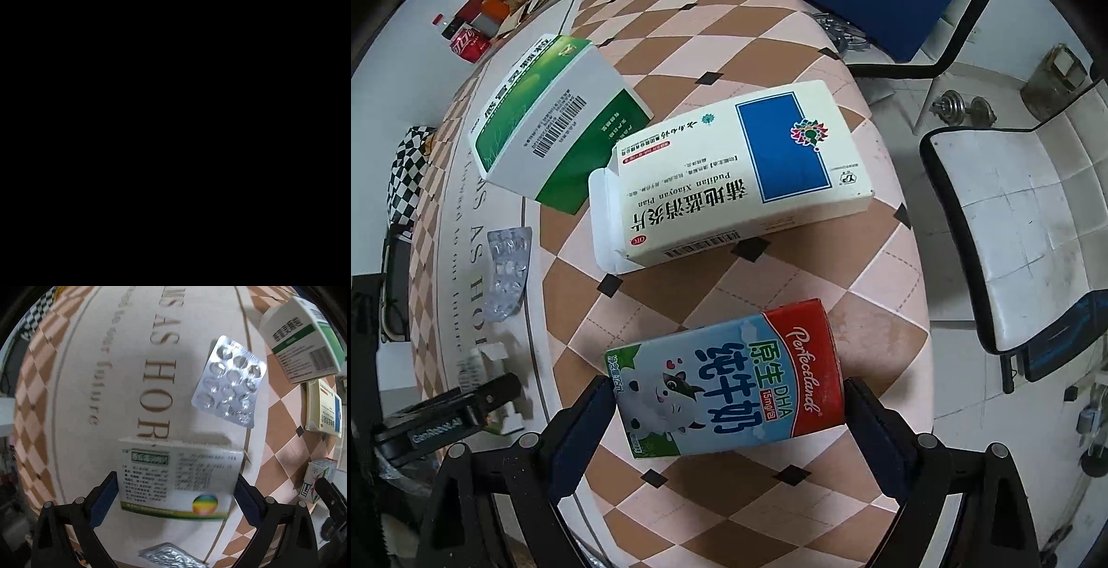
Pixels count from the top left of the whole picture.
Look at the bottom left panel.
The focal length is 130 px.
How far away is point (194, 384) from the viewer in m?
0.10

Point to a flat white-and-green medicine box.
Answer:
[178,477]

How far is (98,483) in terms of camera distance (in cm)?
11.7

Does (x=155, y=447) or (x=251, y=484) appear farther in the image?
(x=251, y=484)

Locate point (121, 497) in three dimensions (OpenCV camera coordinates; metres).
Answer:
(-0.044, 0.053, 0.092)

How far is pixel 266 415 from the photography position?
102 mm

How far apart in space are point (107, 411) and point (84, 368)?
0.06 m

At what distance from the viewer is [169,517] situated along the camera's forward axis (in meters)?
0.09

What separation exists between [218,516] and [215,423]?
0.08m

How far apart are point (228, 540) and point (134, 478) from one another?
148 mm

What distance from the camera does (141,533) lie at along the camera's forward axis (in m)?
0.12

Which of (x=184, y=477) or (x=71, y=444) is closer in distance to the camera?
(x=184, y=477)

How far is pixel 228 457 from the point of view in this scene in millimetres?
86

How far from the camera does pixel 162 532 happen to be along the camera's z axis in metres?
0.12

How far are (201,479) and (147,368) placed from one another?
0.10m

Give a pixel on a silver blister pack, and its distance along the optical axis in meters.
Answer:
(230,381), 0.101 meters

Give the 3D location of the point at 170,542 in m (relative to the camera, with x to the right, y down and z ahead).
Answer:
(-0.005, 0.135, 0.120)

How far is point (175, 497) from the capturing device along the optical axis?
8.9cm
